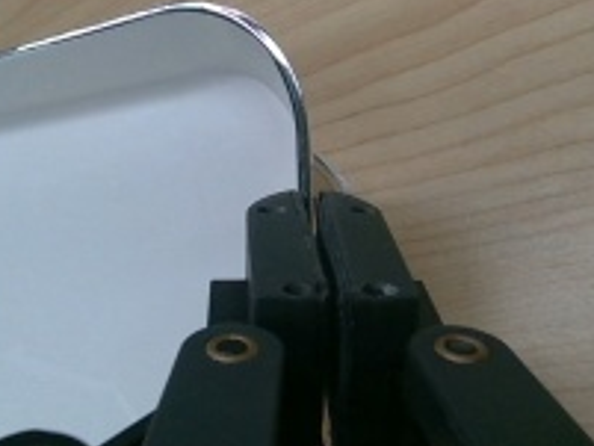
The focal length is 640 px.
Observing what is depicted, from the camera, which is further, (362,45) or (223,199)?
(362,45)

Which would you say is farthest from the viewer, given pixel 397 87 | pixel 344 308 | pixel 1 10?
pixel 1 10

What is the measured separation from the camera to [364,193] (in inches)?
6.51

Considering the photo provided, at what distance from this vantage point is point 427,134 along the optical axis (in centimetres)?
16.2

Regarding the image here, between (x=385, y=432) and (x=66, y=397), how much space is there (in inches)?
4.33

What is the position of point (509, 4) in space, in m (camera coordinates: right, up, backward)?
(0.053, 0.055, -0.164)

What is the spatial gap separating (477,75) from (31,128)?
0.122 meters

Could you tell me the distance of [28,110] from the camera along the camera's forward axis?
177mm

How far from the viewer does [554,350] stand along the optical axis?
13.1 cm

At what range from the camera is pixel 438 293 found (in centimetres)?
14.6

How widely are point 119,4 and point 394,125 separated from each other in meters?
0.145

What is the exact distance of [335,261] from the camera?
86mm

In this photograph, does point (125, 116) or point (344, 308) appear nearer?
point (344, 308)

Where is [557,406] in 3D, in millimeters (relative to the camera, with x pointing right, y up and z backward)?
(24, -17, -63)

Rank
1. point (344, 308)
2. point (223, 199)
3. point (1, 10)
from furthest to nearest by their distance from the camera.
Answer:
point (1, 10), point (223, 199), point (344, 308)

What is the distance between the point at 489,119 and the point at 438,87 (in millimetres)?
17

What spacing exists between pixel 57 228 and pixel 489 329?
0.366 ft

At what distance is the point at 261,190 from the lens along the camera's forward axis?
145 millimetres

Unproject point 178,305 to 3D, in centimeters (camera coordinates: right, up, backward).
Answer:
(-2.8, -1.9, -15.0)

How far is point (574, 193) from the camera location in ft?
0.457

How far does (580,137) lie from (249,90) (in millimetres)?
75

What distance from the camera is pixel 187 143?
0.527 feet

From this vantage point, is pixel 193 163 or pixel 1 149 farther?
pixel 1 149
